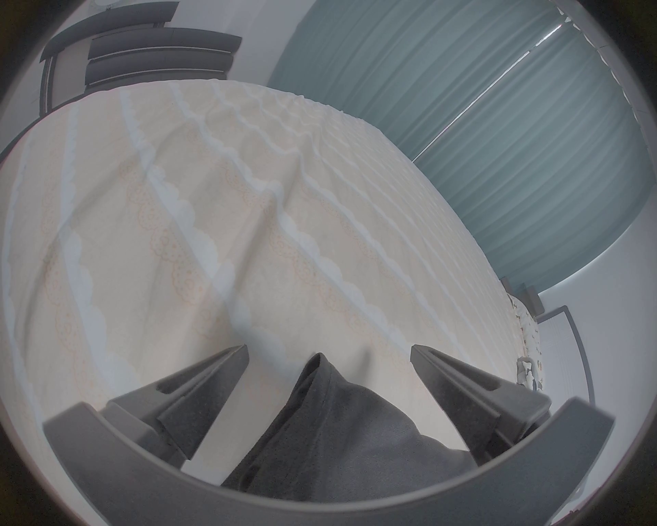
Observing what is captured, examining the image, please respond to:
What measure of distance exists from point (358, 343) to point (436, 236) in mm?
371

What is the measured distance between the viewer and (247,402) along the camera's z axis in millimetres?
74

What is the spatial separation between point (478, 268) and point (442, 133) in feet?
3.443

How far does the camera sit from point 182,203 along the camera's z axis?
0.333 ft

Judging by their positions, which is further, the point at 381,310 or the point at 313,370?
the point at 381,310

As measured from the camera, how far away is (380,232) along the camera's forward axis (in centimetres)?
22.9

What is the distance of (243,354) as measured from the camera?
0.081 metres

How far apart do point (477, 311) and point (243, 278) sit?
0.477 m

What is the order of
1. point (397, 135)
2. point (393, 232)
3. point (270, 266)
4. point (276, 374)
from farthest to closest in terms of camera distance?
point (397, 135) > point (393, 232) > point (270, 266) > point (276, 374)

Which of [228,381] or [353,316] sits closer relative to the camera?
[228,381]

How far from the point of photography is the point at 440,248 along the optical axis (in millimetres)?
354

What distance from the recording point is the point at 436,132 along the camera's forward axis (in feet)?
3.151

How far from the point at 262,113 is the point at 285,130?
6.4 centimetres

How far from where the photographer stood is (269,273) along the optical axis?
0.119 metres

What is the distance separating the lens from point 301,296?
124 mm

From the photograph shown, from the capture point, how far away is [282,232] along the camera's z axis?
14.1 cm

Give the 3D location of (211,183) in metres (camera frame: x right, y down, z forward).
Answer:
(-0.096, -0.066, 0.124)

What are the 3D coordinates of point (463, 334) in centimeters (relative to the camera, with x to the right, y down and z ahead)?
(22.7, 11.9, 23.9)

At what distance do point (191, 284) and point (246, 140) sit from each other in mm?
191

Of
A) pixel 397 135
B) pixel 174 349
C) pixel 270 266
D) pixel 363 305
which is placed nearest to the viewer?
pixel 174 349

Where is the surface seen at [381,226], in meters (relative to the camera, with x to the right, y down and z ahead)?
(0.074, -0.051, 0.238)

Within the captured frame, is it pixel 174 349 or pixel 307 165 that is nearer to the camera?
pixel 174 349

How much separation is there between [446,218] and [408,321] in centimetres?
59.9
